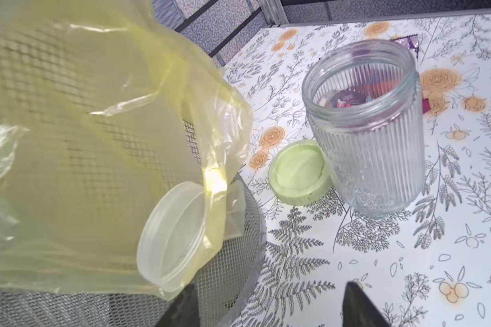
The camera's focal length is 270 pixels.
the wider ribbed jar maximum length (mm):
137
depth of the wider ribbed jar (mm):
213
